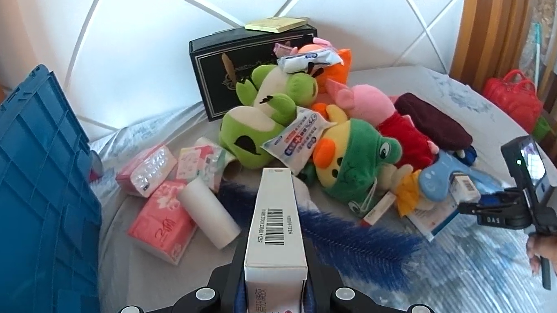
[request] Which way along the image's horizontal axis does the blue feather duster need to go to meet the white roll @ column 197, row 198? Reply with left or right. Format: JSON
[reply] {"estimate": "left"}
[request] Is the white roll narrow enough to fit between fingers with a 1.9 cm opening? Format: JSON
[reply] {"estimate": false}
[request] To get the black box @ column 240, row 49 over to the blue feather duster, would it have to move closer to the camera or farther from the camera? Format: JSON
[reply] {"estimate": "closer"}
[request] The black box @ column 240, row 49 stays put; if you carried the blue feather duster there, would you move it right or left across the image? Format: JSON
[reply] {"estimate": "left"}
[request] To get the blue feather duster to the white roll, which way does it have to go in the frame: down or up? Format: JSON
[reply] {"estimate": "up"}
